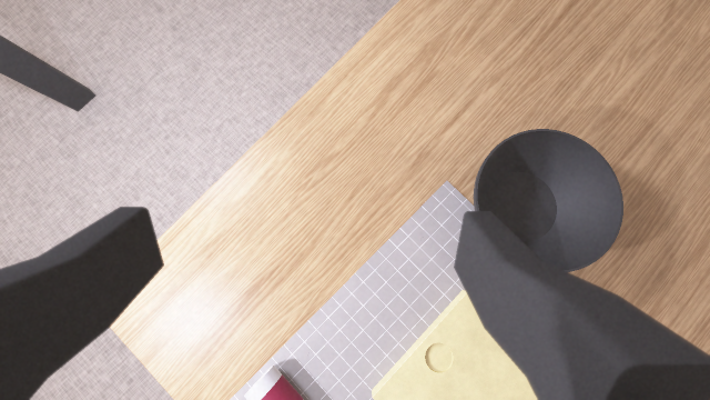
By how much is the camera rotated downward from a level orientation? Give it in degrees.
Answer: 81
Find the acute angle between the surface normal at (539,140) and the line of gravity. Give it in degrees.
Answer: 70
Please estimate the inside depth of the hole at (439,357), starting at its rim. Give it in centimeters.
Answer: 0.4
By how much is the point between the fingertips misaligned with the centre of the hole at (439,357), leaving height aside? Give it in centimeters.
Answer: 16.9
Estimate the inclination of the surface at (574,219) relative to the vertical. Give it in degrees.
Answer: 36
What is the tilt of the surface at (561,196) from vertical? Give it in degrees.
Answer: 40
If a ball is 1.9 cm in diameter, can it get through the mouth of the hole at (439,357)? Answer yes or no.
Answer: Yes
